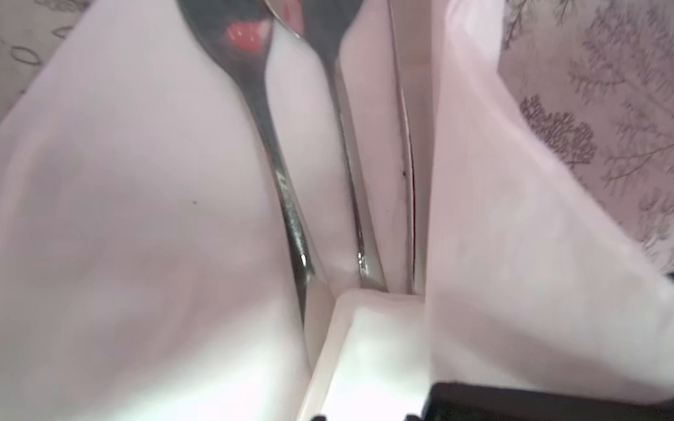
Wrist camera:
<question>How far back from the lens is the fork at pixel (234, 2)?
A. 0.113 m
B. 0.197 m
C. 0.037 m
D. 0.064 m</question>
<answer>A. 0.113 m</answer>
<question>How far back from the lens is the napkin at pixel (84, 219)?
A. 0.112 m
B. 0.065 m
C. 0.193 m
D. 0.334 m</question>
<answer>A. 0.112 m</answer>
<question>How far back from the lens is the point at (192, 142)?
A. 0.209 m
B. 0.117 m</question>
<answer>B. 0.117 m</answer>
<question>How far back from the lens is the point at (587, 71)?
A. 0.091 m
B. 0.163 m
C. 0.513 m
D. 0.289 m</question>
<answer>B. 0.163 m</answer>
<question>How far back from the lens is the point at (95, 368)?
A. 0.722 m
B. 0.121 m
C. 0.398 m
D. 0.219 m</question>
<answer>B. 0.121 m</answer>
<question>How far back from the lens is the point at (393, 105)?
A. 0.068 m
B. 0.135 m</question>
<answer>B. 0.135 m</answer>
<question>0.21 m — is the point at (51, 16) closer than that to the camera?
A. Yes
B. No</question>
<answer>A. Yes</answer>
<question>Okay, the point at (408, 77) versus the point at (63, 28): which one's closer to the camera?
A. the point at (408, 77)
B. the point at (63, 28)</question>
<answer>B. the point at (63, 28)</answer>
